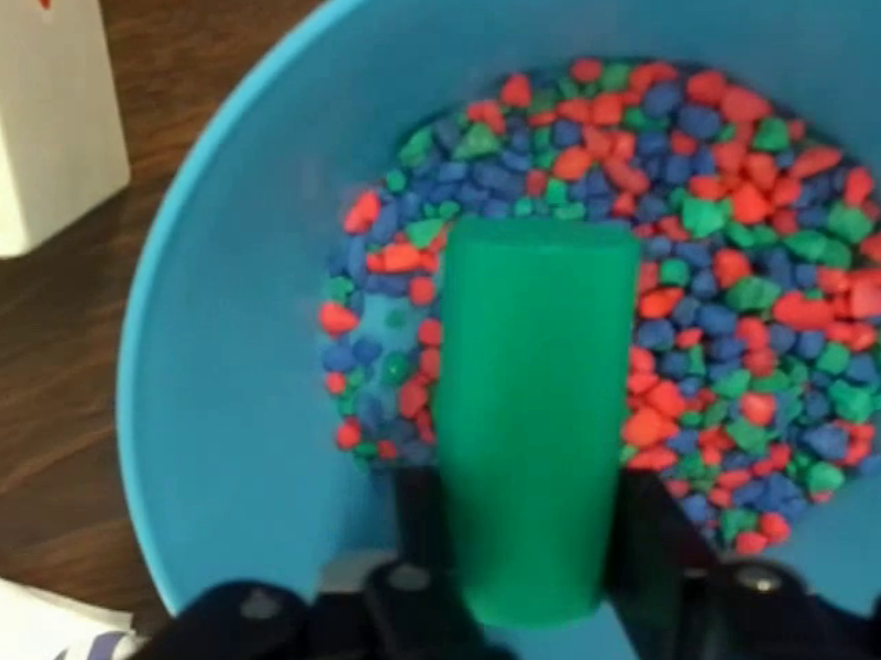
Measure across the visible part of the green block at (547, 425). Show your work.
Real span ~ 2.8 cm
Edge pixels: (434, 419), (620, 429)
Span in pixels = sqrt((620 - 434)**2 + (429 - 419)**2) = 186 px
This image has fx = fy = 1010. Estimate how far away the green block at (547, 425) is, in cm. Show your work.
Distance from the camera = focal length * real span / span in pixels = 1010 * 2.8 / 186 = 15.2 cm
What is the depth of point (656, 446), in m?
0.22
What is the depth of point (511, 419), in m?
0.15
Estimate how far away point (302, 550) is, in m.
0.22
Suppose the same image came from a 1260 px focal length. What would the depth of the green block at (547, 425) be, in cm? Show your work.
Distance from the camera = focal length * real span / span in pixels = 1260 * 2.8 / 186 = 19.0 cm
